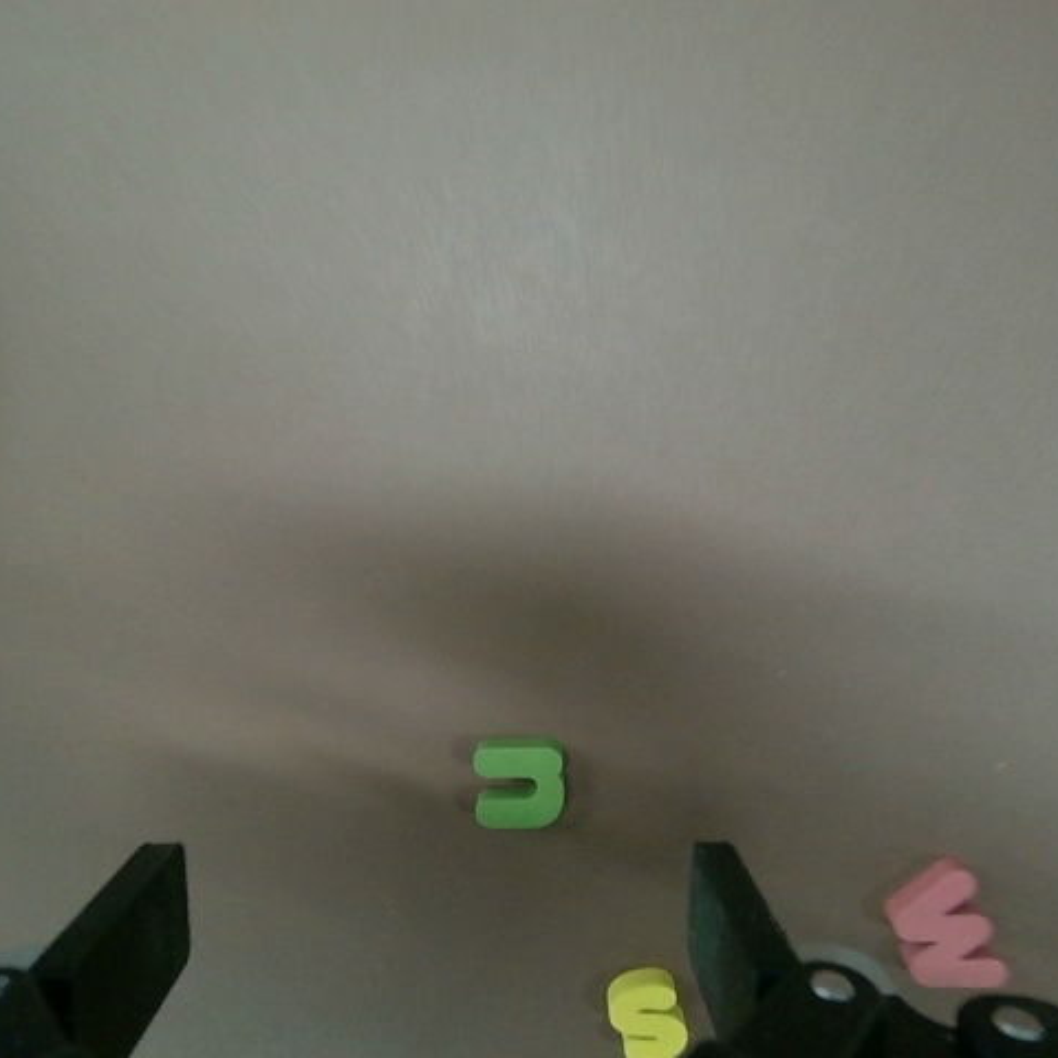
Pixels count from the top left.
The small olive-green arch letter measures 0.024 meters across.
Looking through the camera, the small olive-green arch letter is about 0.237 meters away.
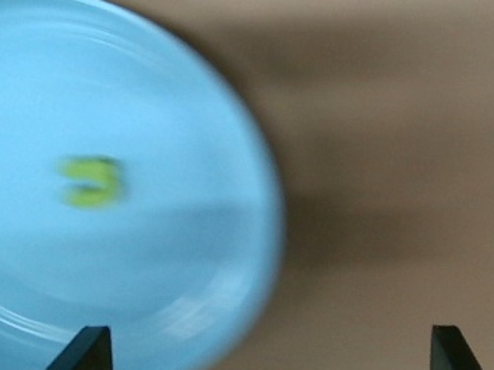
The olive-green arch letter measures 0.024 meters across.
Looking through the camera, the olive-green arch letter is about 0.251 meters away.
